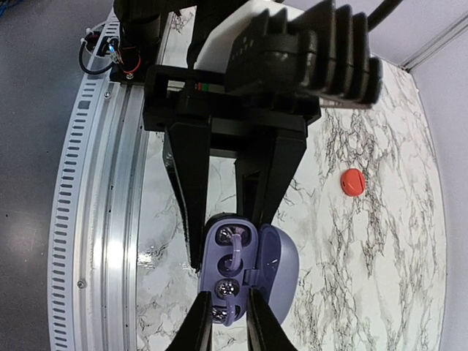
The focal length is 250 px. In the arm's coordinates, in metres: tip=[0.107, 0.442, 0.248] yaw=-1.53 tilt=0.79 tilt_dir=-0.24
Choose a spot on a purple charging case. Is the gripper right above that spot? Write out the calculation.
Purple charging case: pixel (248, 270)
Spot straight below the gripper: (216, 291)
Offset right in the picture ≈ 0.016 m
Offset up in the picture ≈ 0.010 m
Picture right, in the arm's axes = (cos(yaw), sin(yaw)) = (cos(-1.53), sin(-1.53)) = (0.041, -0.999)
Picture up, in the arm's axes = (-sin(yaw), cos(yaw)) = (0.999, 0.041)
Move = offset right × picture right + offset up × picture up = 0.016 × (0.041, -0.999) + 0.010 × (0.999, 0.041) = (0.011, -0.016) m
New position = tip + move = (0.107, 0.442) + (0.011, -0.016) = (0.118, 0.426) m
Distance to move = √(0.011² + (-0.016)²) = 0.019 m
Lined up (within 0.02 m)? 0.019 < 0.02, so yes
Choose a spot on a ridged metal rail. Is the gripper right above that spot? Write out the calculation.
Ridged metal rail: pixel (102, 219)
Spot straight below the gripper: (216, 291)
Offset right in the picture ≈ -0.106 m
Offset up in the picture ≈ 0.053 m
Picture right, in the arm's axes = (cos(yaw), sin(yaw)) = (cos(-1.53), sin(-1.53)) = (0.041, -0.999)
Picture up, in the arm's axes = (-sin(yaw), cos(yaw)) = (0.999, 0.041)
Move = offset right × picture right + offset up × picture up = -0.106 × (0.041, -0.999) + 0.053 × (0.999, 0.041) = (0.049, 0.108) m
New position = tip + move = (0.107, 0.442) + (0.049, 0.108) = (0.156, 0.550) m
Distance to move = √(0.049² + 0.108²) = 0.119 m
Lined up (within 0.02 m)? 0.119 ≥ 0.02, so no
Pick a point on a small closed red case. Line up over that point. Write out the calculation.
Small closed red case: pixel (354, 183)
Spot straight below the gripper: (216, 291)
Offset right in the picture ≈ 0.282 m
Offset up in the picture ≈ 0.120 m
Picture right, in the arm's axes = (cos(yaw), sin(yaw)) = (cos(-1.53), sin(-1.53)) = (0.041, -0.999)
Picture up, in the arm's axes = (-sin(yaw), cos(yaw)) = (0.999, 0.041)
Move = offset right × picture right + offset up × picture up = 0.282 × (0.041, -0.999) + 0.120 × (0.999, 0.041) = (0.131, -0.277) m
New position = tip + move = (0.107, 0.442) + (0.131, -0.277) = (0.238, 0.165) m
Distance to move = √(0.131² + (-0.277)²) = 0.306 m
Lined up before the move (within 0.02 m)? 0.306 ≥ 0.02, so no
